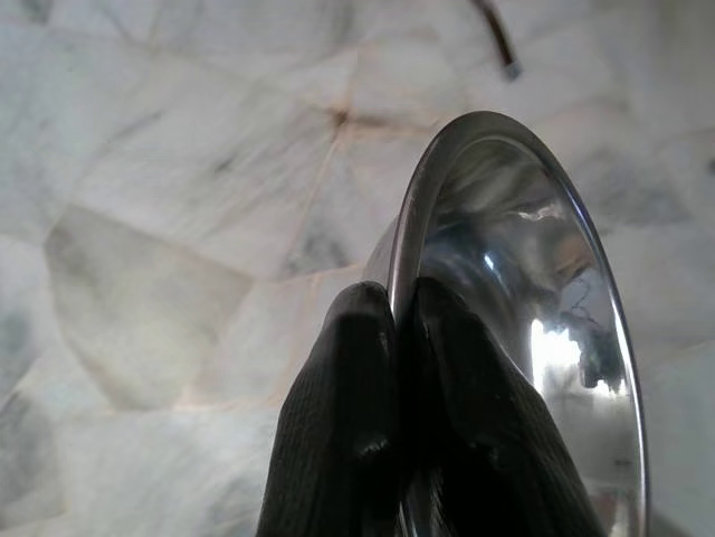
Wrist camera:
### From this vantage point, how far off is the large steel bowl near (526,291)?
7.9 inches

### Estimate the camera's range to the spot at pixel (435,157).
4.4 inches

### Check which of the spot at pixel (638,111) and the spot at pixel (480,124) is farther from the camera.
the spot at pixel (638,111)

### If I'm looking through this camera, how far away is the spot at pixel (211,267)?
28.7 inches

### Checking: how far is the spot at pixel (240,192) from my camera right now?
29.9 inches

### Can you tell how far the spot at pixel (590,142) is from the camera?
30.8 inches

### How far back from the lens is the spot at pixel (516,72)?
31.6 inches

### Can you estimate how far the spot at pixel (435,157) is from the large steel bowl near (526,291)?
4.4 inches

